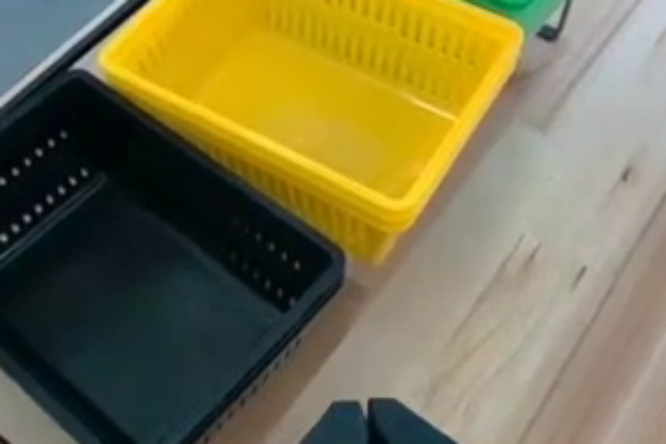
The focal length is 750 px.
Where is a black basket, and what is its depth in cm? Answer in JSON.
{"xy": [112, 285], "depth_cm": 34.8}
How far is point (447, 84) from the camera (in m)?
0.36
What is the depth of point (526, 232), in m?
0.41
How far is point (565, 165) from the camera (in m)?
0.44
